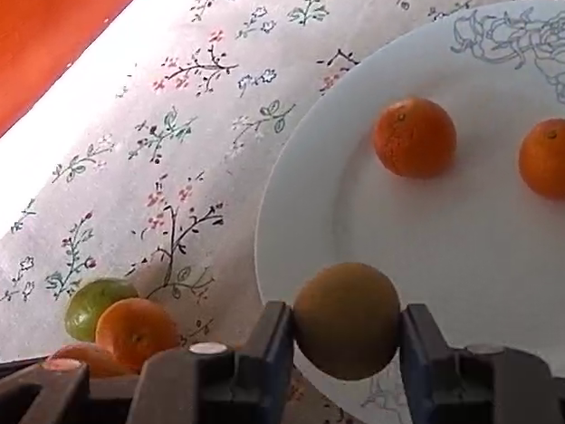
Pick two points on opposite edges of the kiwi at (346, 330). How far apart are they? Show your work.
Real size ~ 2.5 cm
Edges: (346, 263), (346, 380)
Size in pixels = 380 - 263 = 117 px
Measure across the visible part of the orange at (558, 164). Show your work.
Real size ~ 2.8 cm
Edges: (558, 119), (558, 198)
Size in pixels = 198 - 119 = 79 px
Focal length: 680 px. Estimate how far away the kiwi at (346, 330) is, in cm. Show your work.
Distance from the camera = focal length * real size / size in pixels = 680 * 2.5 / 117 = 14.5 cm
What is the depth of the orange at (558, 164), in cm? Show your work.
Distance from the camera = focal length * real size / size in pixels = 680 * 2.8 / 79 = 24.1 cm
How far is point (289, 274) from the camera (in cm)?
25.3
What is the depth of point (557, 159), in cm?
22.6
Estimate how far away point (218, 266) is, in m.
0.286
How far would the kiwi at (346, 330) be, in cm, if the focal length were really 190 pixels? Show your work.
Distance from the camera = focal length * real size / size in pixels = 190 * 2.5 / 117 = 4.1 cm
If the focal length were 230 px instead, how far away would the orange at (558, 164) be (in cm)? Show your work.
Distance from the camera = focal length * real size / size in pixels = 230 * 2.8 / 79 = 8.2 cm
